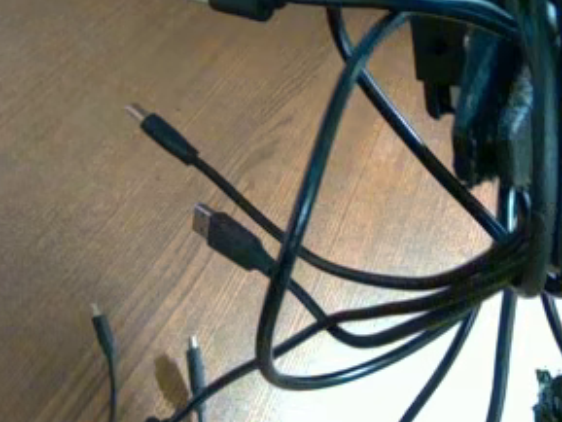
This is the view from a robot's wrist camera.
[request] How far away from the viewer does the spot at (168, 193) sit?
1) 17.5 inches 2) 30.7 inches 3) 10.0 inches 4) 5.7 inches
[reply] 1
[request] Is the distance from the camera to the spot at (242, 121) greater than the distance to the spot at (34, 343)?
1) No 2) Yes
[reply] 2
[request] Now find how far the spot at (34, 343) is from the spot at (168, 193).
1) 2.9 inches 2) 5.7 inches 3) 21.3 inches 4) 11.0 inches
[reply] 2
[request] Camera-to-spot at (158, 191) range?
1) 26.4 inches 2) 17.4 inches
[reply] 2
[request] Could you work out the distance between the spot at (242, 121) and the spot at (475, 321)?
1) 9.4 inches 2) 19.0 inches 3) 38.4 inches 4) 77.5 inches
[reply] 1
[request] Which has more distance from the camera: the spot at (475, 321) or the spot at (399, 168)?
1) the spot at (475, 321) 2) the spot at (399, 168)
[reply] 2
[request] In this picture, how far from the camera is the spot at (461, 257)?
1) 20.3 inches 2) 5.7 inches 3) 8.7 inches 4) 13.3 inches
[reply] 1
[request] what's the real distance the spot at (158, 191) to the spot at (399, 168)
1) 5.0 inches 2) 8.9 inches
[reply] 2
